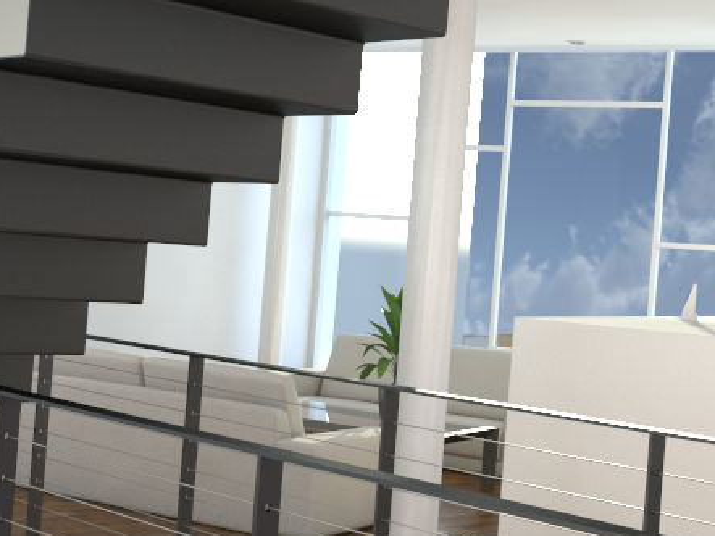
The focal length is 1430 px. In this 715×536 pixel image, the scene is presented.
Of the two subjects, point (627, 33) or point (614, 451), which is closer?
point (614, 451)

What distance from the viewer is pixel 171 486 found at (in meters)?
5.17

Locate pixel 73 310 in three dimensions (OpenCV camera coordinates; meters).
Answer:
(-0.79, 0.12, 3.95)

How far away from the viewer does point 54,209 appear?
330 cm

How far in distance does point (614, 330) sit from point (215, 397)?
147cm

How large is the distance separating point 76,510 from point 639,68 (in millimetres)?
5245

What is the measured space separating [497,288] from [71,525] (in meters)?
4.98

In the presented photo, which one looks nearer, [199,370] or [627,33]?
[199,370]

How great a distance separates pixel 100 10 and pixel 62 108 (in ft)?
1.04

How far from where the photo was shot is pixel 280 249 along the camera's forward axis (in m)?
8.98

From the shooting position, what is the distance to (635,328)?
4519mm

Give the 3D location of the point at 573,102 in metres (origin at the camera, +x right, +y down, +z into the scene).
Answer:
(1.36, -1.05, 9.22)

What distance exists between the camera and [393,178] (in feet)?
32.1

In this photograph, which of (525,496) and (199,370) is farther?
(525,496)

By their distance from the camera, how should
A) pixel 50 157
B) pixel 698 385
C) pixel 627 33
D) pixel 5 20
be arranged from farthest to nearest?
1. pixel 627 33
2. pixel 5 20
3. pixel 698 385
4. pixel 50 157

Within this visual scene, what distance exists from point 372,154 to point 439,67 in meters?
5.84

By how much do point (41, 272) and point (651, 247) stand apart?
6028 mm

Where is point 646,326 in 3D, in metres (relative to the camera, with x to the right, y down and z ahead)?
(0.93, 0.19, 4.76)

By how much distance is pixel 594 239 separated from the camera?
30.1ft

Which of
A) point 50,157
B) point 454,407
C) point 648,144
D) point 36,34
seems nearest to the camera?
point 36,34

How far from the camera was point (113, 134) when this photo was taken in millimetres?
3107

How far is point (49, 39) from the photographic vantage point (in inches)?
105

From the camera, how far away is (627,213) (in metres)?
9.08
